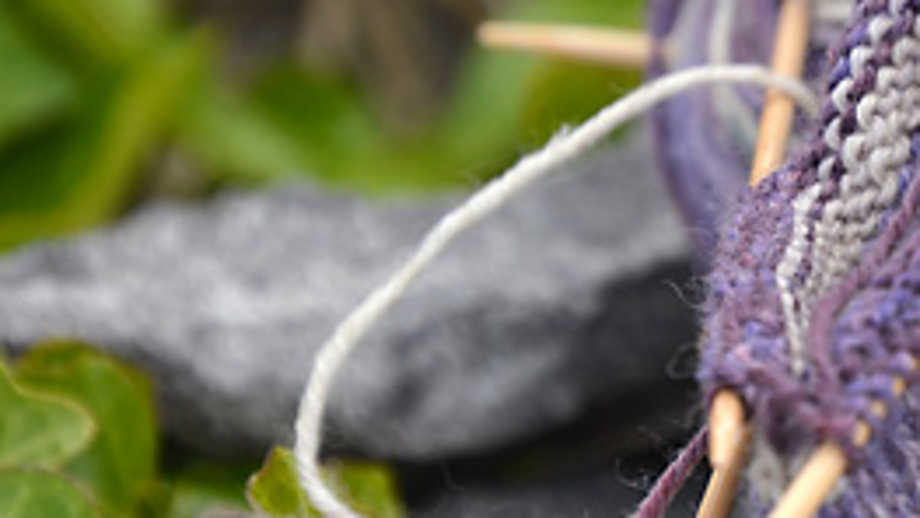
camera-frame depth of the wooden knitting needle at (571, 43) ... 291 mm
